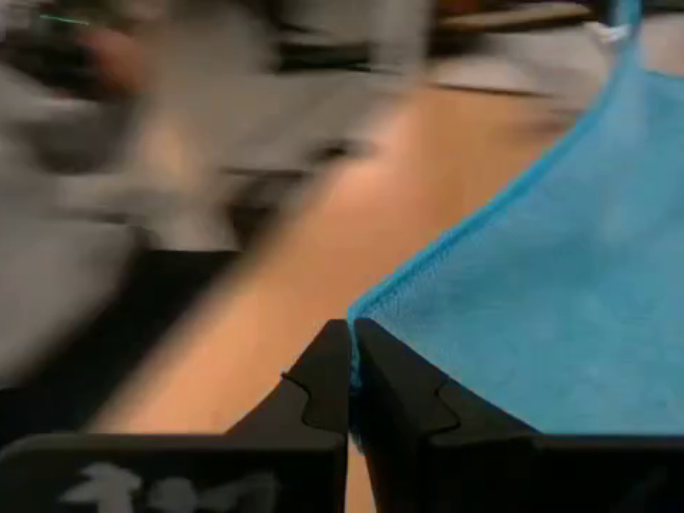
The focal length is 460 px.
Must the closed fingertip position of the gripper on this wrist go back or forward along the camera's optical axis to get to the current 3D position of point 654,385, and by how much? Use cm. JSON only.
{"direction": "forward", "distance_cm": 9.6}

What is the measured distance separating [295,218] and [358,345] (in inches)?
12.14

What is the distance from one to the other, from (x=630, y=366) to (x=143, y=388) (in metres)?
0.259

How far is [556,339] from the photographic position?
0.764 feet

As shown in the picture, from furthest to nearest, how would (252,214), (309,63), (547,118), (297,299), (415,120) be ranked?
1. (309,63)
2. (415,120)
3. (547,118)
4. (252,214)
5. (297,299)

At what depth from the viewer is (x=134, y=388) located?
27.6 centimetres

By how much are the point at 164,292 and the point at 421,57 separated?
1.501 feet

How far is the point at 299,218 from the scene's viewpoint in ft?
1.281

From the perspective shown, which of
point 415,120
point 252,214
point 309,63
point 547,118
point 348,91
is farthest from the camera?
point 309,63

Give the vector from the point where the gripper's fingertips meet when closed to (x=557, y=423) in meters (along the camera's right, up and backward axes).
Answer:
(0.089, -0.052, -0.092)

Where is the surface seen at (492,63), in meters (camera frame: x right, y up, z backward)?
(0.173, 0.224, -0.551)

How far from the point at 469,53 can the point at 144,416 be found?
0.560 meters

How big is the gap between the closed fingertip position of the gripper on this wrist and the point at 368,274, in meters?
0.206

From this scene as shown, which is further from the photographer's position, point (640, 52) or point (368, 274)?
point (640, 52)

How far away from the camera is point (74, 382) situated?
29.1 centimetres

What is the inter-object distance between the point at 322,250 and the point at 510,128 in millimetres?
218

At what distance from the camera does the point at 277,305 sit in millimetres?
308

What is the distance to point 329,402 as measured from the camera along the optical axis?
0.216 ft

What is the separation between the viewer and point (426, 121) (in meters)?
0.486

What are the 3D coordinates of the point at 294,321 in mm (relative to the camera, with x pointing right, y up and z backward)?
(-31, -41, -294)

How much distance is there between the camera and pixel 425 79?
579 millimetres

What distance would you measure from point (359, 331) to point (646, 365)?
0.177 metres

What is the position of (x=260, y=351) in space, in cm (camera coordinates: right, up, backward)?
(-5.1, -5.8, -27.9)

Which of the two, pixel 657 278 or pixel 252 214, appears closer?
pixel 657 278

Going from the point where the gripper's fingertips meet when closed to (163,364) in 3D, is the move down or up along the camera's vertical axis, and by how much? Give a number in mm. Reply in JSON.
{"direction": "down", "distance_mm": 50}

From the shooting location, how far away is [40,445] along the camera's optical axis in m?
0.033

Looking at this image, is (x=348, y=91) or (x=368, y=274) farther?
(x=348, y=91)
